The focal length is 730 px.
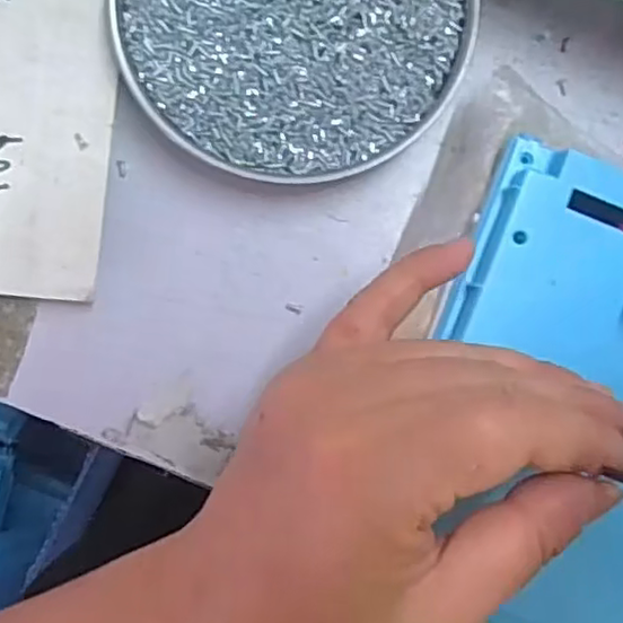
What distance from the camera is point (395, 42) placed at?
0.918 feet

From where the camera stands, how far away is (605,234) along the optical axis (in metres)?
0.243

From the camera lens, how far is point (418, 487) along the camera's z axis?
161 mm

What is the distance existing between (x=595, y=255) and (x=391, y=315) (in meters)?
0.076

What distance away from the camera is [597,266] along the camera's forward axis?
243 mm

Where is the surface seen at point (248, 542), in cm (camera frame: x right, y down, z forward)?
(-1.5, 5.3, 17.4)

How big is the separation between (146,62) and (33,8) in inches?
2.21

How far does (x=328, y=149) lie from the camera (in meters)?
0.283

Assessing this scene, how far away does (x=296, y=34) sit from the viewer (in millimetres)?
282

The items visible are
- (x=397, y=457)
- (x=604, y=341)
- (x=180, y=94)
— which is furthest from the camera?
(x=180, y=94)

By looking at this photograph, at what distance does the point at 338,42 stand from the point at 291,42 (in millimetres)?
18

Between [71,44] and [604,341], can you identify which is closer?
[604,341]

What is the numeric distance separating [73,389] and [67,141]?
0.099 metres

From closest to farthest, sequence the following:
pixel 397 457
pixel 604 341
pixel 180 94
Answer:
pixel 397 457, pixel 604 341, pixel 180 94

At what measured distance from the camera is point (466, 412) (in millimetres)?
169

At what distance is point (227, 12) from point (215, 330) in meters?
0.125

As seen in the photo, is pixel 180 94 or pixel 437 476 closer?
pixel 437 476

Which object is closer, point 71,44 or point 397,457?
point 397,457

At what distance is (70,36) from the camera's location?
0.928 ft

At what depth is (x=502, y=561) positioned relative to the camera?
0.182m

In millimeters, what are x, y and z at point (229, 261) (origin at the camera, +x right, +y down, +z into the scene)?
(-33, -21, 299)

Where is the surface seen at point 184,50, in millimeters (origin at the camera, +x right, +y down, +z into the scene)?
(-49, -100, 275)

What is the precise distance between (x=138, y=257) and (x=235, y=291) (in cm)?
4.2
